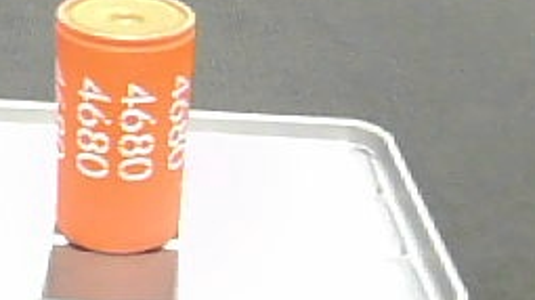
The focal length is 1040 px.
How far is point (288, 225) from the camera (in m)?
0.385
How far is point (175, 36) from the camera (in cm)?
32.9
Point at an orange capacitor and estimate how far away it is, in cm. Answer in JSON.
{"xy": [124, 40], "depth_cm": 32.3}
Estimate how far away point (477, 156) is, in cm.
44.7
